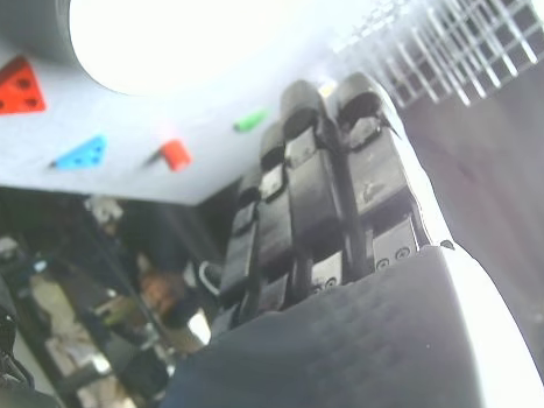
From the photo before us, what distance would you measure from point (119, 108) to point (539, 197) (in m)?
0.887

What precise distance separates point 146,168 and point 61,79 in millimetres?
264

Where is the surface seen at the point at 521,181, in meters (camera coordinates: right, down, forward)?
(0.556, -0.049, 0.872)

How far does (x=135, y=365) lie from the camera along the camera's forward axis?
7.295ft

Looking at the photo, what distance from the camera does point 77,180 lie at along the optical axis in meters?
0.434

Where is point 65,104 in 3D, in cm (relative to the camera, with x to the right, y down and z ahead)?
(-15.7, -7.5, 29.9)

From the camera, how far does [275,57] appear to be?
0.449 metres

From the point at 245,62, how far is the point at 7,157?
239mm

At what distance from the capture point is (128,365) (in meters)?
2.222

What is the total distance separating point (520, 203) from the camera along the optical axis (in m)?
0.888

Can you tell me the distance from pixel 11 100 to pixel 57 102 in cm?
4.6

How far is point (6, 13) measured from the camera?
0.201m

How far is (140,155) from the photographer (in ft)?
1.569

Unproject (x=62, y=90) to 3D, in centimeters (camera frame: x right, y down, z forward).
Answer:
(-15.0, -8.1, 28.2)

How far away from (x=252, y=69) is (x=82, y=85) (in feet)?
0.654

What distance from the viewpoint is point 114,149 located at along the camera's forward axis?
42.0 cm

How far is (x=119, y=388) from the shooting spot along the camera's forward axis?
220.9cm

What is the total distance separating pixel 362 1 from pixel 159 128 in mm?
266
